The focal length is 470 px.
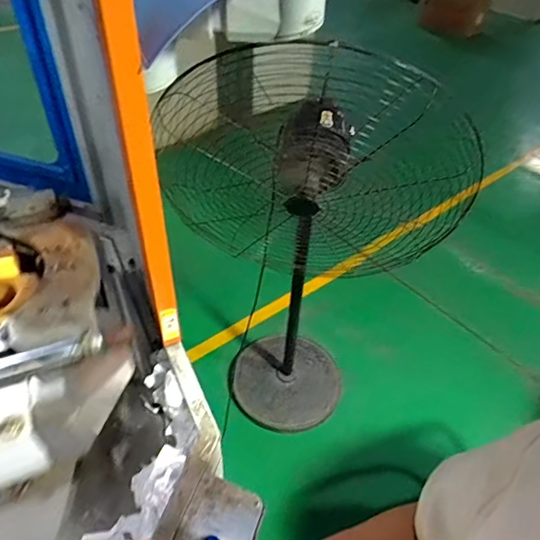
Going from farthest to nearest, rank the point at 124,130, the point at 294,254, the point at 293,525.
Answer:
the point at 293,525 → the point at 294,254 → the point at 124,130

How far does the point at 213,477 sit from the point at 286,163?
1.854ft

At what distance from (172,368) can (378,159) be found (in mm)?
523

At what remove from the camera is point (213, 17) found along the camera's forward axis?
2.042 feet

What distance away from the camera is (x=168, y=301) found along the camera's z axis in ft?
2.691

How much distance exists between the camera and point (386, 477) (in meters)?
1.569

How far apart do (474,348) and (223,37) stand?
1.606 m

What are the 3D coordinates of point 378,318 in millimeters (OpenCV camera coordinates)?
(432, 193, 1871)

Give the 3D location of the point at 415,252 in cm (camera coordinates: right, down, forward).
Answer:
(34.9, -4.1, 112.9)

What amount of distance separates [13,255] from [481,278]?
6.448ft

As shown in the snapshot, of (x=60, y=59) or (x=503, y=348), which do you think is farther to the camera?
(x=503, y=348)

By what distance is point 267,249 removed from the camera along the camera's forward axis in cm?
120.4

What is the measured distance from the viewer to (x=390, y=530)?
39.2 centimetres

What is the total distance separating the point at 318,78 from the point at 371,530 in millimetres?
601

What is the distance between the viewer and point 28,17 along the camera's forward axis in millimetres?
892

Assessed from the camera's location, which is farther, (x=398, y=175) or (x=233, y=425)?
(x=233, y=425)

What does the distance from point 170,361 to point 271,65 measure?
543 mm

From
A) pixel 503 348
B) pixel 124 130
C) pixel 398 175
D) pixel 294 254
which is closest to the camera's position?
pixel 124 130

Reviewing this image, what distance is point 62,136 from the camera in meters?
1.075

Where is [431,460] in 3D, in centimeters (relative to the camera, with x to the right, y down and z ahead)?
(54.6, 64.4, 159.0)

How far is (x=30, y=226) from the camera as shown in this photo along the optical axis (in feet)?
2.686

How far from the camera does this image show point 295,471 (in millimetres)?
1535

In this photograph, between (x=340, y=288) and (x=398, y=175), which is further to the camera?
(x=340, y=288)
